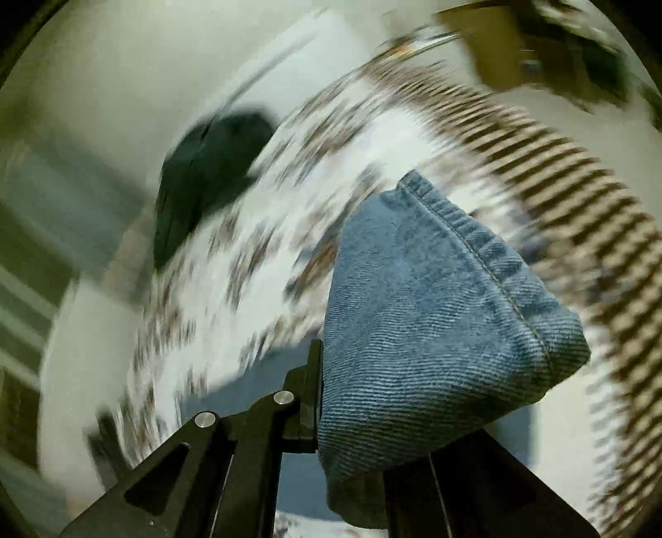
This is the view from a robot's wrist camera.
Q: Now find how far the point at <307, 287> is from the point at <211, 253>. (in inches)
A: I'd say 26.3 inches.
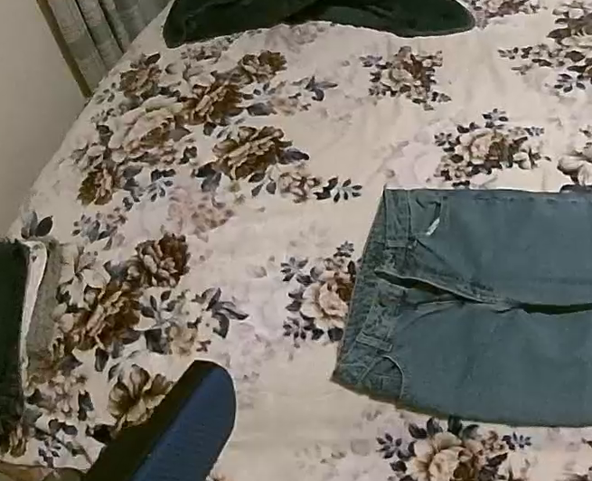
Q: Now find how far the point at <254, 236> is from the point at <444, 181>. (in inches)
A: I'd say 14.2 inches.
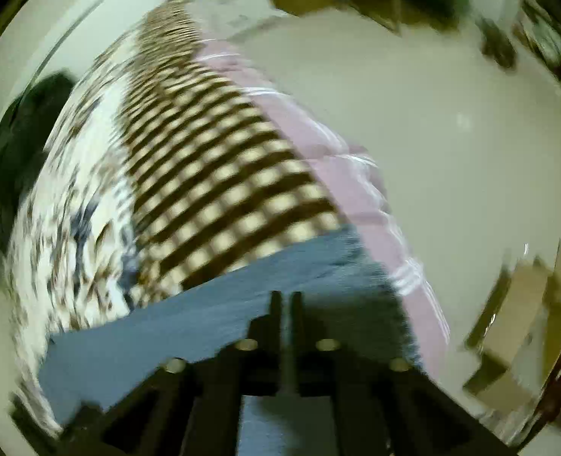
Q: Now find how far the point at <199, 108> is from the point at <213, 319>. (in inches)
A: I'd say 12.2 inches.
